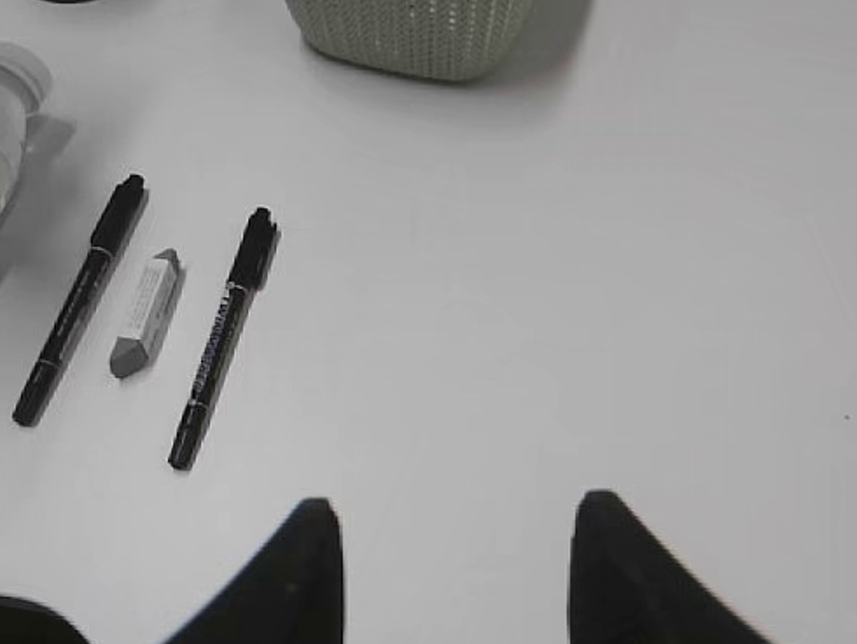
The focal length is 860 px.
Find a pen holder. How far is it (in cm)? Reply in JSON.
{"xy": [434, 37], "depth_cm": 45.1}
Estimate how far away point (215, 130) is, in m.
0.455
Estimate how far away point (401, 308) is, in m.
0.403
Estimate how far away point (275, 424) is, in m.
0.368
